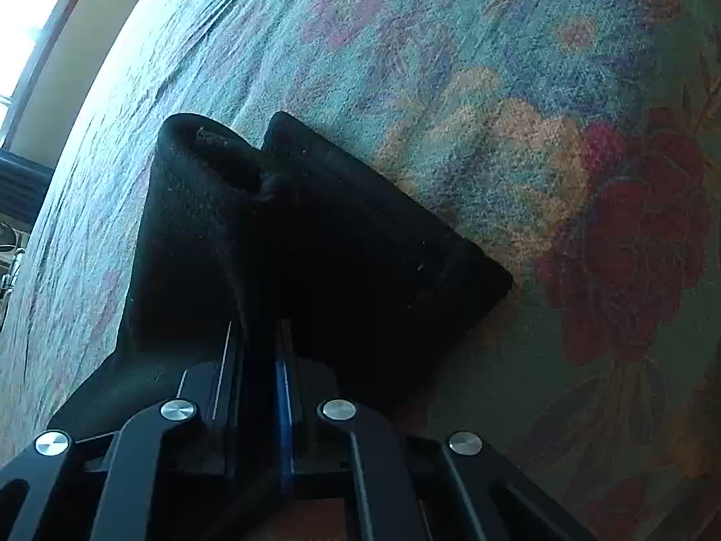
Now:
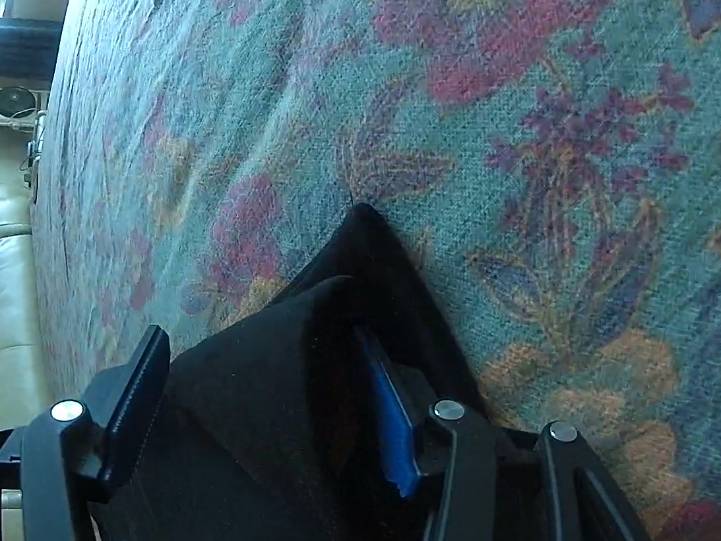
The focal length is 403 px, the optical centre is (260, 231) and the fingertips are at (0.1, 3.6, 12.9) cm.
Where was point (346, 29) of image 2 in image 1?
[285, 47]
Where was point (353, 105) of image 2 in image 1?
[287, 79]
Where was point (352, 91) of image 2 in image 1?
[287, 73]
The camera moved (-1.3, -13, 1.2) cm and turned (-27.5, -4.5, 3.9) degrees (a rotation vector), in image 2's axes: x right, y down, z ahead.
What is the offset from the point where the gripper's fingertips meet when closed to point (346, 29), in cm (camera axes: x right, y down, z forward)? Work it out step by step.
Same point in image 1: (285, 47)
Lens distortion: significant, but it mostly cancels in the depth
Corrected for the turn = (285, 47) rotated by (27.5, 4.5, -3.9) degrees = (310, -293)
Shift in y = -293 − 29 = -322 px
Pixels from centre = -293 − 231 = -524 px
Depth = (focal length × move down − pixels from centre × move ahead) / shift = (403 × (-13) − (-524) × 1.2) / (-322) = (-5239 − (-628.8)) / (-322) = -4610.2 / (-322) = 14.3 cm
Right of the camera ≈ 3.4 cm
Down from the camera ≈ -8.0 cm
From the fingertips = (right, down, depth) − fingertips = (3.4, -8.0, 14.3) − (0.1, 3.6, 12.9) = (3.3, -11.6, 1.4) cm
Would closing now pinch that exact spot? no
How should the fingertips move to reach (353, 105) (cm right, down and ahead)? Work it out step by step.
Same point in image 1: (287, 79)
Lens distortion: small
Corrected for the turn = (287, 79) rotated by (27.5, 4.5, -3.9) degrees = (314, -226)
Shift in y = -226 − 105 = -331 px
Pixels from centre = -226 − 231 = -457 px
Depth = (focal length × move down − pixels from centre × move ahead) / shift = (403 × (-13) − (-457) × 1.2) / (-331) = (-5239 − (-548.4)) / (-331) = -4690.6 / (-331) = 14.2 cm
Right of the camera ≈ 3.5 cm
Down from the camera ≈ -4.7 cm
From the fingertips = (right, down, depth) − fingertips = (3.5, -4.7, 14.2) − (0.1, 3.6, 12.9) = (3.4, -8.3, 1.3) cm
Would closing now pinch that exact spot? no
